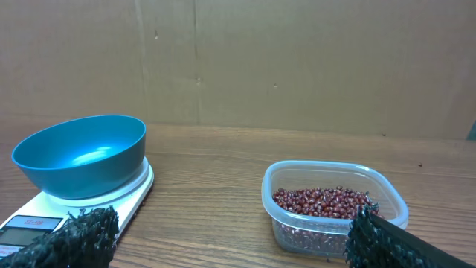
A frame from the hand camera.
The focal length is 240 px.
Q: Is the right half of the image free of the part of the white scale near (42, 216)?
A: yes
Q: Panning which way, right or left, would be sensible if you want the blue bowl near (79, 157) centred in the shot?
A: left
